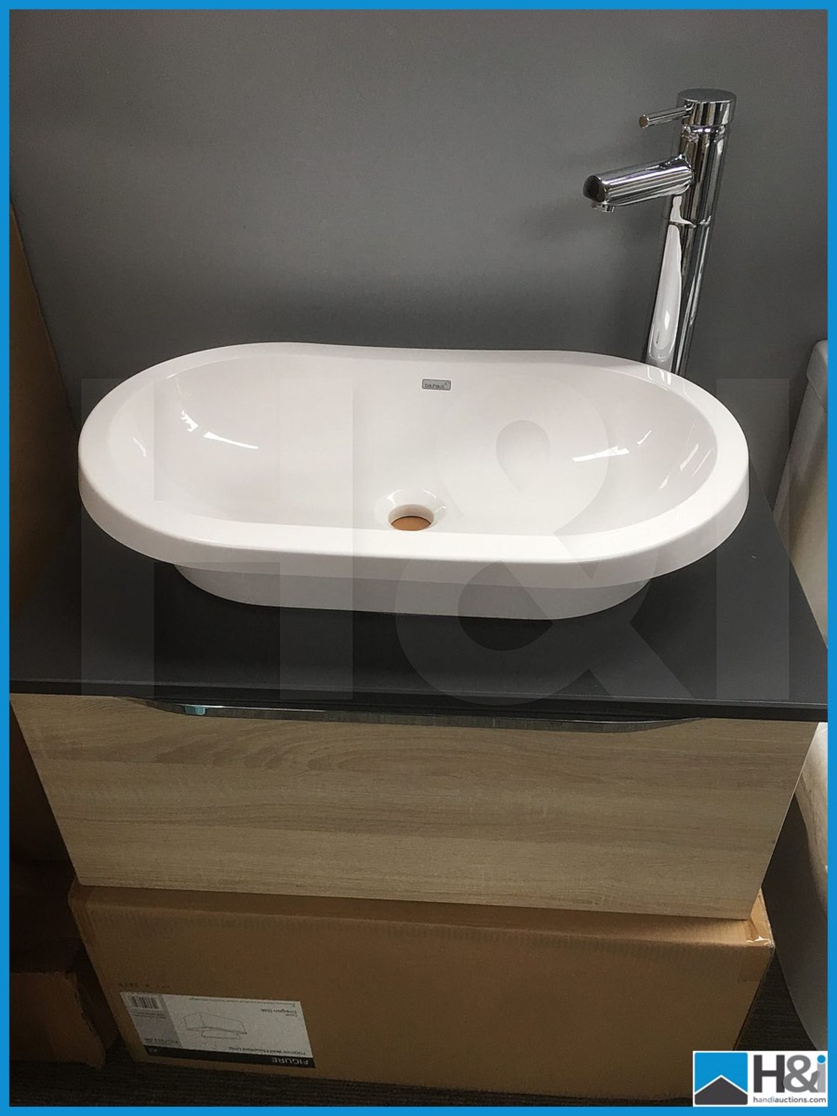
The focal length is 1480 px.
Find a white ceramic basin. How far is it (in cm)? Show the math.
Location: (428, 451)
Opposite edges: (83, 469), (744, 487)
Span in pixels = √((744 − 83)² + (487 − 469)²) = 661 px
Physical span ≈ 65.0 cm
Distance = focal length × physical span ÷ span in pixels = 1480 × 65.0 ÷ 661 = 145.5 cm
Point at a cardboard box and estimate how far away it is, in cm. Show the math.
Location: (422, 990)
Opposite edges: (93, 962), (746, 1007)
Span in pixels = √((746 − 93)² + (1007 − 962)²) = 655 px
Physical span ≈ 65.8 cm
Distance = focal length × physical span ÷ span in pixels = 1480 × 65.8 ÷ 655 = 148.7 cm
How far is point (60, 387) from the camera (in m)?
1.652
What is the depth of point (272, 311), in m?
1.591
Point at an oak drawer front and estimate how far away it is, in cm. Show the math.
Location: (419, 806)
Opposite edges: (46, 789), (777, 823)
Span in pixels = √((777 − 46)² + (823 − 789)²) = 732 px
Physical span ≈ 66.3 cm
Distance = focal length × physical span ÷ span in pixels = 1480 × 66.3 ÷ 732 = 134.0 cm
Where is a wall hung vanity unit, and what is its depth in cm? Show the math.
Location: (431, 637)
Opposite edges: (13, 676), (794, 576)
Span in pixels = √((794 − 13)² + (676 − 576)²) = 787 px
Physical span ≈ 71.1 cm
Distance = focal length × physical span ÷ span in pixels = 1480 × 71.1 ÷ 787 = 133.7 cm
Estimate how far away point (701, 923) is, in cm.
141.6
